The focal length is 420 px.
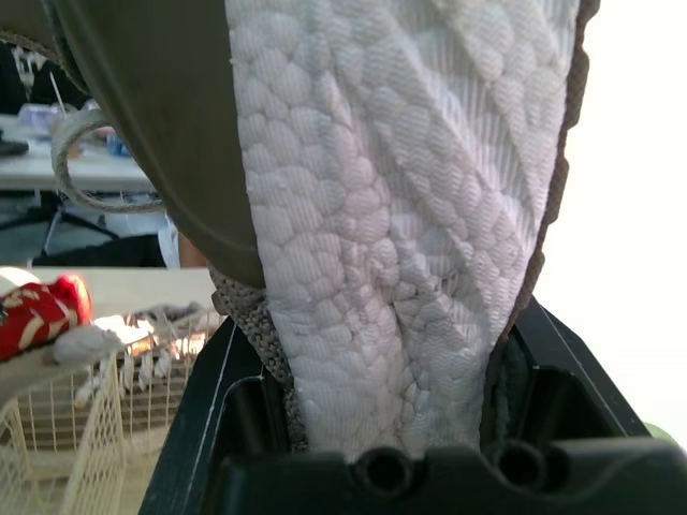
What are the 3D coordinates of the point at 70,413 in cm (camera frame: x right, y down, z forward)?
(-22.8, 13.0, 34.4)

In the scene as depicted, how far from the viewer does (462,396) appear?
70 millimetres

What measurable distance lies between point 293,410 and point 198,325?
1.516 feet

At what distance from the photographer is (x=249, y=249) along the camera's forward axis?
6.2cm

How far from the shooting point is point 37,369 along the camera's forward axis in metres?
0.452

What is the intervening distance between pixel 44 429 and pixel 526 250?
1.344 feet

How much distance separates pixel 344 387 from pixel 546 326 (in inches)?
1.37

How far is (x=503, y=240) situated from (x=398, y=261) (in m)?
0.016

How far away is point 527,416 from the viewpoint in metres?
0.067

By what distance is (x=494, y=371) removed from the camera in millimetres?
70

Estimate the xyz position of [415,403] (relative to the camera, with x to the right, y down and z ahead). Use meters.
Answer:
(0.012, 0.025, 0.071)

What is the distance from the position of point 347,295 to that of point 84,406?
0.385 m

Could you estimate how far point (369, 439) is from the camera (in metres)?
0.070

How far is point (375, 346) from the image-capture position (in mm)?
63

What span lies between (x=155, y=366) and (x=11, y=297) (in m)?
0.219

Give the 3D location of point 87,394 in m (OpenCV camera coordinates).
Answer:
(-0.222, 0.118, 0.358)

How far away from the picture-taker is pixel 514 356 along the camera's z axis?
0.220ft

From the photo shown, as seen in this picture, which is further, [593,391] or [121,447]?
[121,447]

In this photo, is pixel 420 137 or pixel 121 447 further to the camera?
pixel 121 447

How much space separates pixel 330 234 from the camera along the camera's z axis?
0.191 feet
